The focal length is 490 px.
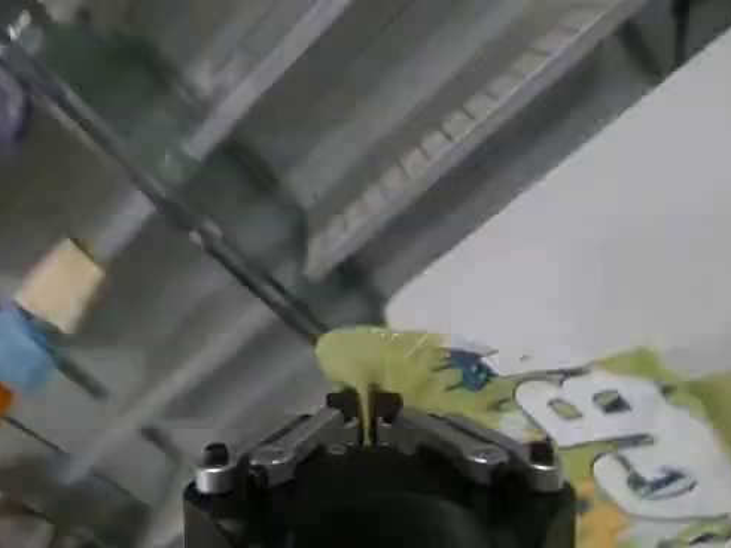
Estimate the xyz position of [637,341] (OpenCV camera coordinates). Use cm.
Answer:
(18.7, 4.7, 34.9)

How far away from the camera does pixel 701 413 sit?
0.29 m

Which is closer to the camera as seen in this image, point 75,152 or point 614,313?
point 614,313

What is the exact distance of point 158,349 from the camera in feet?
4.56

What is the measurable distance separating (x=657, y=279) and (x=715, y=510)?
17.0 centimetres

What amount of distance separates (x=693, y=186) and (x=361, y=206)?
2.426 feet

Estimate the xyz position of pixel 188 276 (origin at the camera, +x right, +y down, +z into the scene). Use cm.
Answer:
(-49.8, 0.6, 134.8)

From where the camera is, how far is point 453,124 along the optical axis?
1.05 metres

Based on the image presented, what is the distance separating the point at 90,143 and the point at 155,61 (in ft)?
1.52

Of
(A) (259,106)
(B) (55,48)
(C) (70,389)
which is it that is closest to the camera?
(B) (55,48)

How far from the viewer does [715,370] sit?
0.30 metres

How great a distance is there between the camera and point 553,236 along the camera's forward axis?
490 millimetres

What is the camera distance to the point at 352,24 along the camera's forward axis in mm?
1199

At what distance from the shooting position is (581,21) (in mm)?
964

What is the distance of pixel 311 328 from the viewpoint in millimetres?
1021

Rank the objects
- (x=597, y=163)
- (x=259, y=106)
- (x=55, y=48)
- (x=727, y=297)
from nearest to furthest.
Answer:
1. (x=727, y=297)
2. (x=597, y=163)
3. (x=55, y=48)
4. (x=259, y=106)

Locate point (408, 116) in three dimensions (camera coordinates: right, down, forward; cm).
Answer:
(10.9, -40.6, 128.4)

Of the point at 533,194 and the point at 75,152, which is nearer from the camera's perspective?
the point at 533,194

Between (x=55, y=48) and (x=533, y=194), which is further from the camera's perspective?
(x=55, y=48)

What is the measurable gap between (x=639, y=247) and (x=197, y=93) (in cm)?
114.6

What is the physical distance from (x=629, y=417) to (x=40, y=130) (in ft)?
4.17

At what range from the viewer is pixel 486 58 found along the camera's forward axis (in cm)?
117.7

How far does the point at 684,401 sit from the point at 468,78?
1022 millimetres
